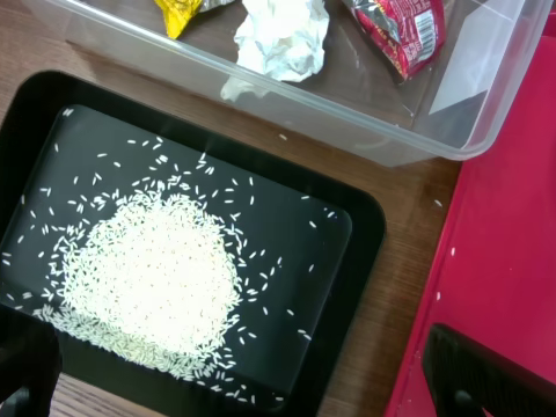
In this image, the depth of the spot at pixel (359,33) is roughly 0.31m.
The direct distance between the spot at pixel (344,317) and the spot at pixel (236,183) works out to 0.13m.
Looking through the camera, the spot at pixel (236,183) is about 0.29m away.
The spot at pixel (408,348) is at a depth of 0.30m.
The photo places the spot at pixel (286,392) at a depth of 0.28m.
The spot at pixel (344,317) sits 0.27m from the camera.
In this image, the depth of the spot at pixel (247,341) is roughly 0.28m.
